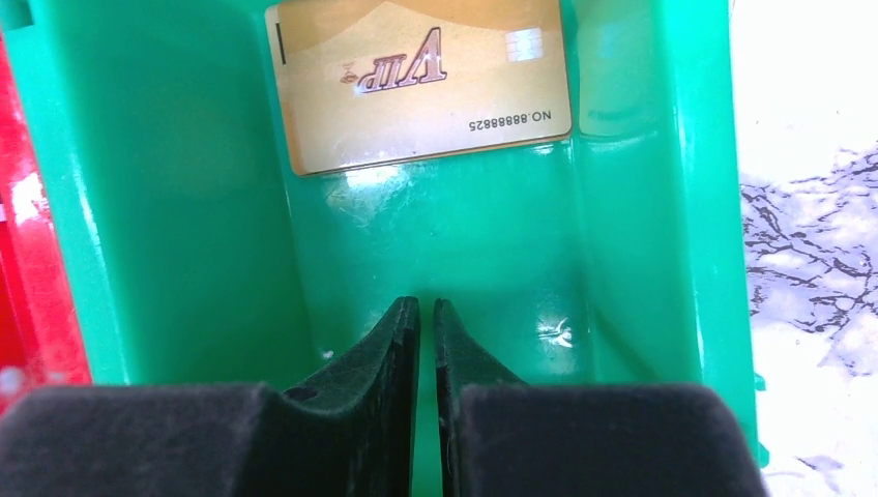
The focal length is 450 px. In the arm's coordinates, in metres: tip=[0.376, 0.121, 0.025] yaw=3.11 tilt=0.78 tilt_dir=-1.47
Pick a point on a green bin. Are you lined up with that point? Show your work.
Green bin: pixel (242, 263)
Going straight down, the gripper lands at: (427, 306)
Offset right in the image ≈ -0.046 m
Offset up in the image ≈ 0.019 m
Image right, in the arm's axes = (cos(yaw), sin(yaw)) = (cos(3.11), sin(3.11)) = (-1.000, 0.032)
Image up, in the arm's axes = (-sin(yaw), cos(yaw)) = (-0.032, -1.000)
Move = offset right × image right + offset up × image up = -0.046 × (-1.000, 0.032) + 0.019 × (-0.032, -1.000) = (0.045, -0.020) m
New position = tip + move = (0.376, 0.121) + (0.045, -0.020) = (0.421, 0.101) m
Length of the move = √(0.045² + (-0.020)²) = 0.049 m
Lined up (within 0.02 m)? 0.049 ≥ 0.02, so no
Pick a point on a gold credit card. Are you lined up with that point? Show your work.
Gold credit card: pixel (418, 78)
Going straight down, the gripper lands at: (427, 306)
Offset right in the image ≈ -0.001 m
Offset up in the image ≈ 0.073 m
Image right, in the arm's axes = (cos(yaw), sin(yaw)) = (cos(3.11), sin(3.11)) = (-1.000, 0.032)
Image up, in the arm's axes = (-sin(yaw), cos(yaw)) = (-0.032, -1.000)
Move = offset right × image right + offset up × image up = -0.001 × (-1.000, 0.032) + 0.073 × (-0.032, -1.000) = (-0.001, -0.073) m
New position = tip + move = (0.376, 0.121) + (-0.001, -0.073) = (0.375, 0.048) m
Length of the move = √((-0.001)² + (-0.073)²) = 0.073 m
Lined up (within 0.02 m)? 0.073 ≥ 0.02, so no
